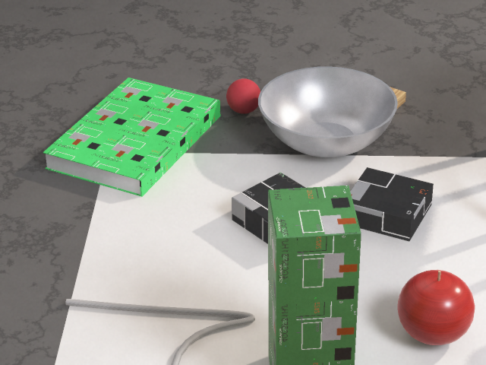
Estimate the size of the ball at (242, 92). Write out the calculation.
Physical span ≈ 4.0 cm
Edges: (240, 112), (245, 79)
Span in the image = √((245 - 240)² + (112 - 79)²) = 33 px
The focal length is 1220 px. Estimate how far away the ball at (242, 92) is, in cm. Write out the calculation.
Depth = focal length × physical span / span in the image = 1220 × 4.0 / 33 = 147.9 cm
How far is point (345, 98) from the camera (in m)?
1.49
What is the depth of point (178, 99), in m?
1.49
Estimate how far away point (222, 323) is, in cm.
117.5
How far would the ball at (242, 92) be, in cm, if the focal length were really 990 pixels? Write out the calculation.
Depth = focal length × physical span / span in the image = 990 × 4.0 / 33 = 120.0 cm
